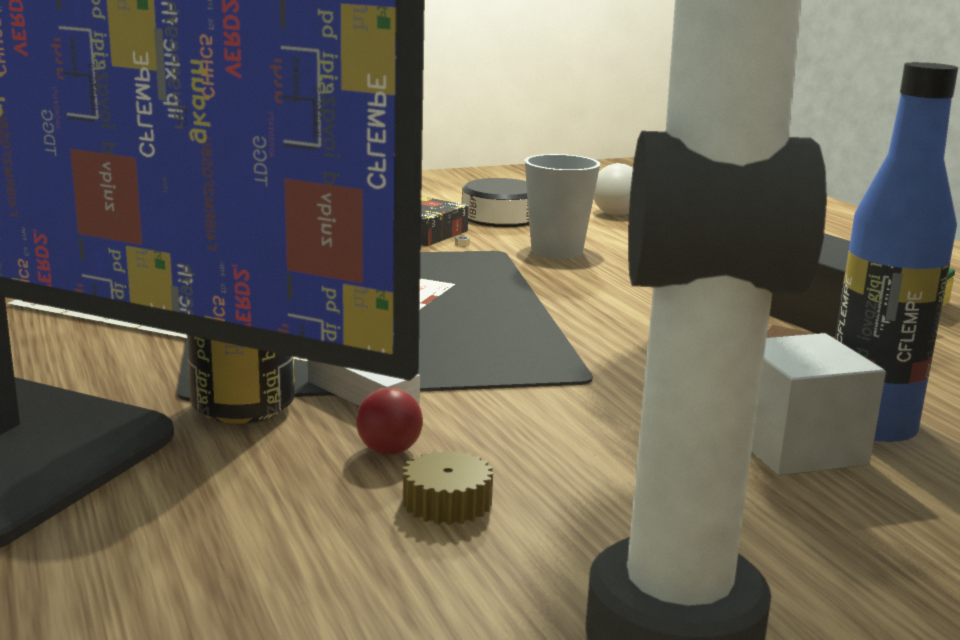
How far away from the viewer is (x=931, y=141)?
65.4 centimetres

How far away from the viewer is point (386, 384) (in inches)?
27.57

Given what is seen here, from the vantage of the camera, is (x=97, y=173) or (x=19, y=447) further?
(x=19, y=447)

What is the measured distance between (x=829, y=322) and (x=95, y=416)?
55.1 cm

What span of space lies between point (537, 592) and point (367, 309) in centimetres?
16.1

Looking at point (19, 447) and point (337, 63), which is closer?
point (337, 63)

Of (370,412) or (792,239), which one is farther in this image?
(370,412)

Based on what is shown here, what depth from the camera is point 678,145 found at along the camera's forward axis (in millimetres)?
415

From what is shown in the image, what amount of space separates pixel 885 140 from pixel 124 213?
4771 millimetres

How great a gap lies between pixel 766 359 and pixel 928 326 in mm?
109

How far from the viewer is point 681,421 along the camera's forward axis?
442 mm

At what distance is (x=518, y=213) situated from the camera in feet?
3.782

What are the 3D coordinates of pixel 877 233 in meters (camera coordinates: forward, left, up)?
(0.669, -0.239, 0.052)

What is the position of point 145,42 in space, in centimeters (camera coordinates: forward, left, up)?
(50.1, 15.1, 12.5)

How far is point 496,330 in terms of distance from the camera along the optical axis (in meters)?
0.862

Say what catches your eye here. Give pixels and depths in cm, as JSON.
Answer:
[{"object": "ball", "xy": [614, 189], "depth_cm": 118.5}, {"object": "can", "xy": [496, 202], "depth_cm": 114.5}]

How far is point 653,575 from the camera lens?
47.0 centimetres

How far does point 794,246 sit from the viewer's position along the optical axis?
1.334 ft
